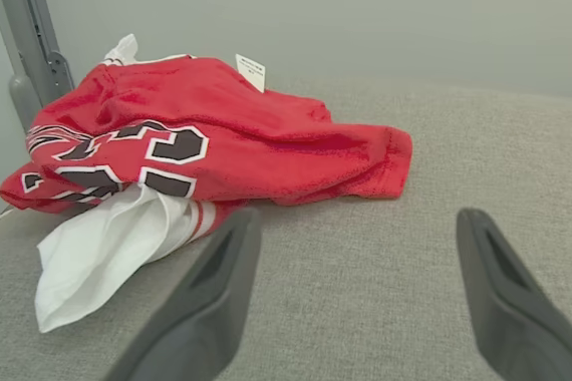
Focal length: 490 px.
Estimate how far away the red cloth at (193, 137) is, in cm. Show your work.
Actual size ~ 24.6 cm
Edge pixels: (28, 131), (411, 145)
Apparent size = sqrt((411 - 28)**2 + (145 - 131)**2) = 383 px
Distance = focal length * actual size / apparent size = 490 * 24.6 / 383 = 31.5 cm
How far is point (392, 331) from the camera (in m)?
0.242
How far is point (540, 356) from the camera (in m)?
0.071
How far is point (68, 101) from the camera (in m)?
0.355
